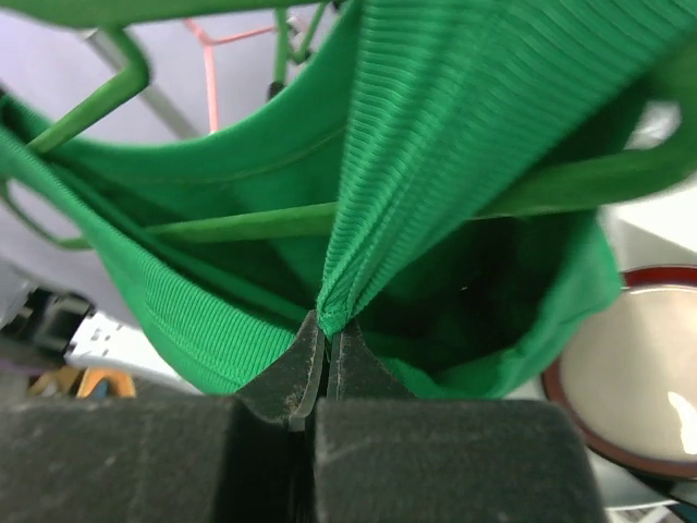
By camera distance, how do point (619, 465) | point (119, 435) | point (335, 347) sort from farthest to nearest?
point (619, 465) > point (335, 347) > point (119, 435)

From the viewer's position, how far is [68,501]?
0.03 metres

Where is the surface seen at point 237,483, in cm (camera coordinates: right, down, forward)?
(-1.1, 2.1, 4.0)

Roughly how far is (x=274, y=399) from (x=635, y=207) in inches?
19.94

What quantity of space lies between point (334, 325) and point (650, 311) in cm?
41.1

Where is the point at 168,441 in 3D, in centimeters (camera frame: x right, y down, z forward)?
(-1.4, 1.3, 3.2)

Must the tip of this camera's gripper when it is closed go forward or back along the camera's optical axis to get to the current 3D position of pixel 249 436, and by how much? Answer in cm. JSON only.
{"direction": "back", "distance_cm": 10.6}

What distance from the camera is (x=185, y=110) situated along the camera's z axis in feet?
2.04

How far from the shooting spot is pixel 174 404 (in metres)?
0.03

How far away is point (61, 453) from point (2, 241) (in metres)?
0.83

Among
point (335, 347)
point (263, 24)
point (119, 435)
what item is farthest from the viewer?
point (263, 24)

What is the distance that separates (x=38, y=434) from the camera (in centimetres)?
3.2

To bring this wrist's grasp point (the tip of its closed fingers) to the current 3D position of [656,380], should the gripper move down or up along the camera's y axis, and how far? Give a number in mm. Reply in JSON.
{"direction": "down", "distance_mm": 83}

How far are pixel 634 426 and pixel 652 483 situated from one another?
0.04 m

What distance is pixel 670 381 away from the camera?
1.193 ft

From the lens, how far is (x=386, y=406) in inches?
1.32

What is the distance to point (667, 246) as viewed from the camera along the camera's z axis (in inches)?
16.80

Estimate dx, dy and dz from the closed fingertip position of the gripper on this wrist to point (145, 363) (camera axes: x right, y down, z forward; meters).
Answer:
(-0.257, 0.107, 0.393)

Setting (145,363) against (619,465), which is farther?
(145,363)

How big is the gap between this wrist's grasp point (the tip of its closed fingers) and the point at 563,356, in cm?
36.8

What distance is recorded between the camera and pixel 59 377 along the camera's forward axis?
2.28 meters

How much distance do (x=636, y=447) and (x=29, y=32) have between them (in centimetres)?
79.4

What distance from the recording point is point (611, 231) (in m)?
0.48

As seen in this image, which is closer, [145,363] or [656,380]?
[656,380]

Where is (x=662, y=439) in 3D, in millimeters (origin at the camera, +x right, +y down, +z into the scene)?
(253, 143, 343)

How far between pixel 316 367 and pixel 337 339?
0.064ft

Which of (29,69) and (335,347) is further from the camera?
(29,69)
